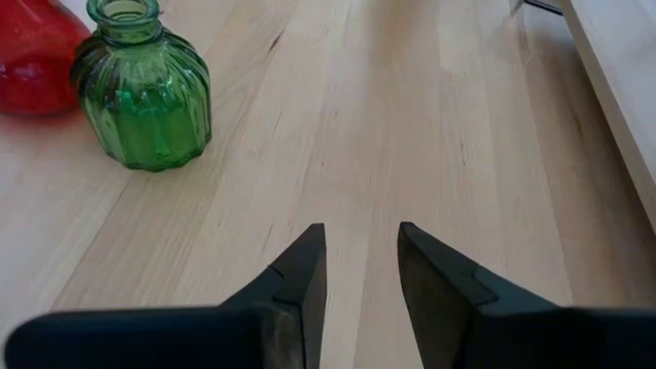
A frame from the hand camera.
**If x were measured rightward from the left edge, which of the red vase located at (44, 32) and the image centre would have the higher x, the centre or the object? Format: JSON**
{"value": "the centre"}

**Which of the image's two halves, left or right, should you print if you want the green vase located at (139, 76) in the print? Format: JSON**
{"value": "left"}

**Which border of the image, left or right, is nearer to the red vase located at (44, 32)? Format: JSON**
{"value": "left"}

